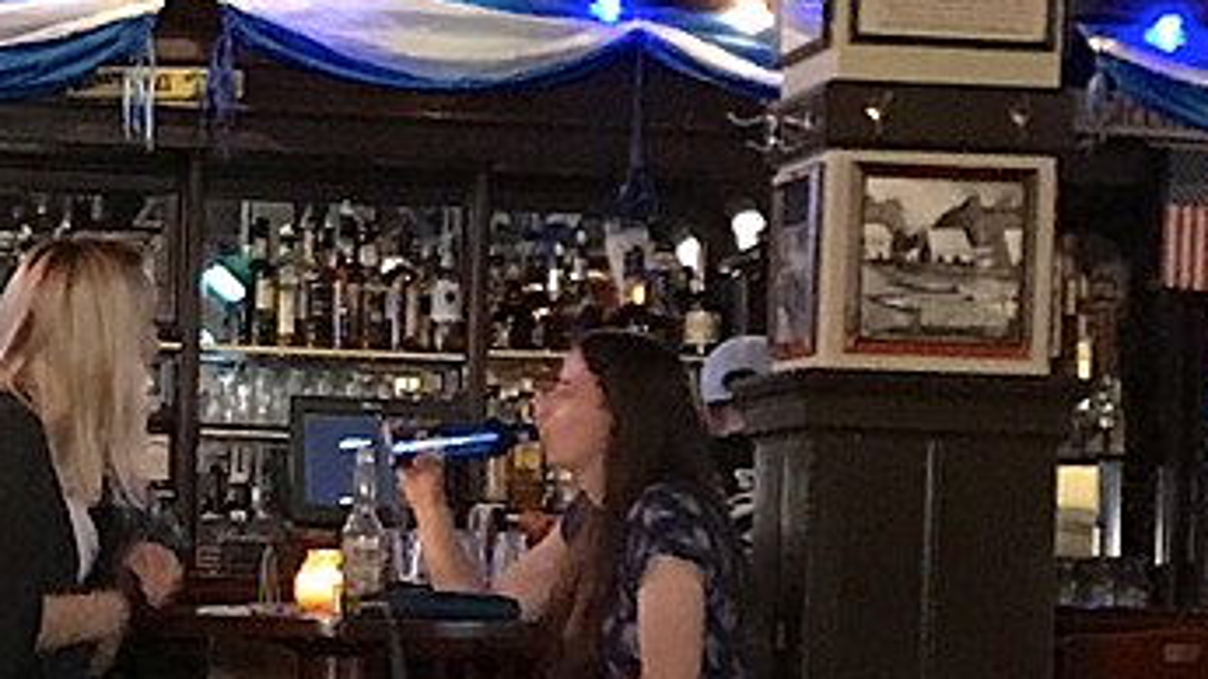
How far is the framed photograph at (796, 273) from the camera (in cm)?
641.0
